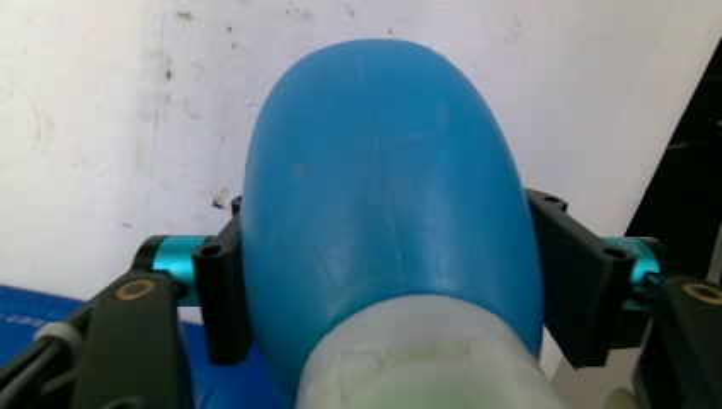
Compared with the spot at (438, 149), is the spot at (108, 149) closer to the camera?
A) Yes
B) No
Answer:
B
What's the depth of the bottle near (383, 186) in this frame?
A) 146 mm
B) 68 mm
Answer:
B
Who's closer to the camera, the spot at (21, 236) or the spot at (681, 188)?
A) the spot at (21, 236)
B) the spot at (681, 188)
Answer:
A
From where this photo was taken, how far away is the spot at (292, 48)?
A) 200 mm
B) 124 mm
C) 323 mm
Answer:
A
